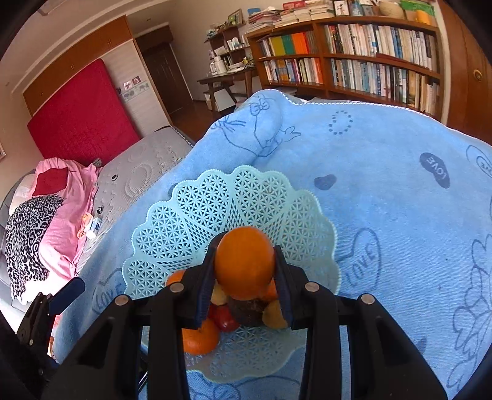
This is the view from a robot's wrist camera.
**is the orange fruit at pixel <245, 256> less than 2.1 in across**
Yes.

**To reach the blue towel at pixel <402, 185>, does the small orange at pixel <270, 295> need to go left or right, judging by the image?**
right

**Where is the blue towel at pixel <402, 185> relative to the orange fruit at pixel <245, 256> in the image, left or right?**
right

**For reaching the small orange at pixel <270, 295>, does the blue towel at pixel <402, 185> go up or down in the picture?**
down

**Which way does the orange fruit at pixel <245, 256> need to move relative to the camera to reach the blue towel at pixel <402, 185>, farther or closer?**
farther

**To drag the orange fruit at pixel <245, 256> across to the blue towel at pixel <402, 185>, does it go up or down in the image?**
up

